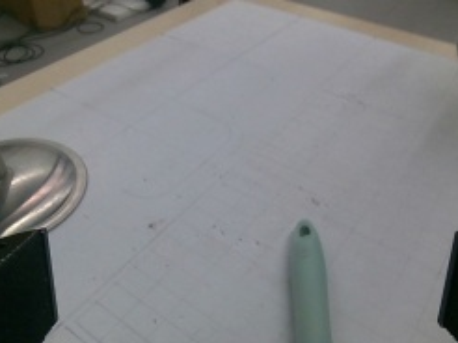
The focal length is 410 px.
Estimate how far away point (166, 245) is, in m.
0.325
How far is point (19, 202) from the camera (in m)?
0.344
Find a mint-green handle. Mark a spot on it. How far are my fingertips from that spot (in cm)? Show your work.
Where the fingertips would meet: pixel (241, 250), depth ≈ 11.4 cm
Mint-green handle: pixel (306, 256), depth ≈ 29.4 cm
Ahead = object depth - fingertip depth = 29.4 - 11.4 = 18.0 cm
Right of the fingertips ≈ 6.3 cm
Down from the fingertips ≈ 1.6 cm
Total distance = √(ahead² + right² + down²) = √(18.0² + 6.3² + 1.6²) = 19.1 cm
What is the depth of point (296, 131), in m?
0.436
